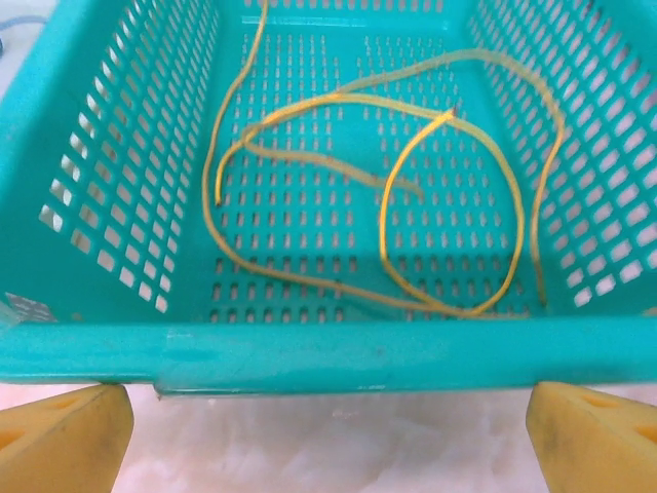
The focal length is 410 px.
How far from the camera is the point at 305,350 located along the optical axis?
3.58 inches

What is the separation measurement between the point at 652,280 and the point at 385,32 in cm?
27.4

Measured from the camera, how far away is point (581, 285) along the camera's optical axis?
19.7 centimetres

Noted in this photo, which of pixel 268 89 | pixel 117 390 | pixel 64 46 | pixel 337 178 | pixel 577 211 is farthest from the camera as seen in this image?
pixel 268 89

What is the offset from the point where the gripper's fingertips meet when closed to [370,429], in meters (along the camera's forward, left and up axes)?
(0.088, -0.018, -0.045)

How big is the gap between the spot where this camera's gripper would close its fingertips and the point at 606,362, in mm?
65

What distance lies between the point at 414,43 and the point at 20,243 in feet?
1.037

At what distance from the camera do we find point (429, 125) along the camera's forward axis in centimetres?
28.1

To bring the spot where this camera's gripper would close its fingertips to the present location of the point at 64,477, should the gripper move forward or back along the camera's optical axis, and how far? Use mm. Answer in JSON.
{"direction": "back", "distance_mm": 20}

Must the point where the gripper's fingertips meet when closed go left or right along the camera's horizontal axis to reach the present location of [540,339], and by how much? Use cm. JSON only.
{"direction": "right", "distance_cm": 5.0}

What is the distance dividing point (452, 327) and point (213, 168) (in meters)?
0.199

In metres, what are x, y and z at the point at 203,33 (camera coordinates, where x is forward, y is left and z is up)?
(0.281, 0.088, 0.152)

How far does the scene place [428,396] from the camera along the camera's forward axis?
191mm

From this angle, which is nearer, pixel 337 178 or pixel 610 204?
pixel 610 204

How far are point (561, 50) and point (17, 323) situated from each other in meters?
0.274

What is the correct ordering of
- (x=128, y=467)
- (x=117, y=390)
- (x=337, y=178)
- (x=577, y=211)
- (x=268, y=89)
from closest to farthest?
(x=117, y=390) < (x=128, y=467) < (x=577, y=211) < (x=337, y=178) < (x=268, y=89)

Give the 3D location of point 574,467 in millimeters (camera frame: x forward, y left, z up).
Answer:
(78, -48, -43)

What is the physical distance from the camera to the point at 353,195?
247 millimetres

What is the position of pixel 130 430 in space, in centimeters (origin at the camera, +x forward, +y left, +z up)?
(9.6, 4.8, -4.3)

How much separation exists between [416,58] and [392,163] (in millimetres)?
116

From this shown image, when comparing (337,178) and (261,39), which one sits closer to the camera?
(337,178)

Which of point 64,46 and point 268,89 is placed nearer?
point 64,46

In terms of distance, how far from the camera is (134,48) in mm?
189

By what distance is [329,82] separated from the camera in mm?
300

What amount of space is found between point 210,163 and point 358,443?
0.181 metres

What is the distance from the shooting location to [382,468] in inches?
6.83

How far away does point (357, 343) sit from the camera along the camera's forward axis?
9.2cm
